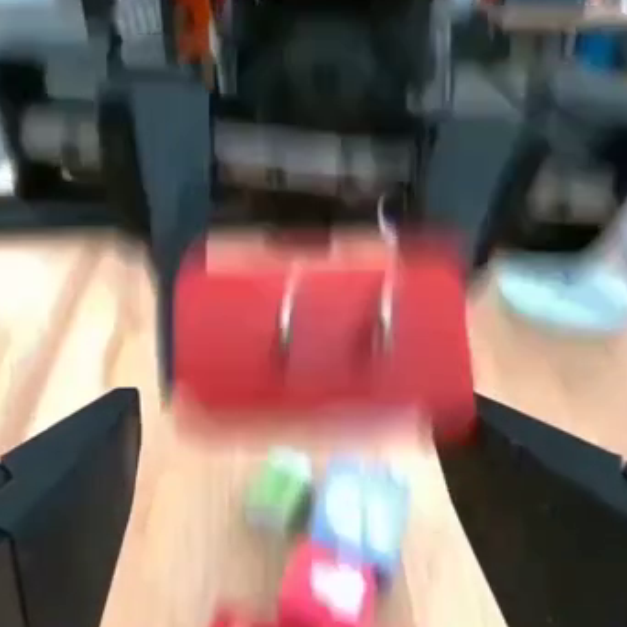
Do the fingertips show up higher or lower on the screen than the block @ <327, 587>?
higher
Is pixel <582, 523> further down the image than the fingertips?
yes
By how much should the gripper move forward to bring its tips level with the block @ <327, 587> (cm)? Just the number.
10.1
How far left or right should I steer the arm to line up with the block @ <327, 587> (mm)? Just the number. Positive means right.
33
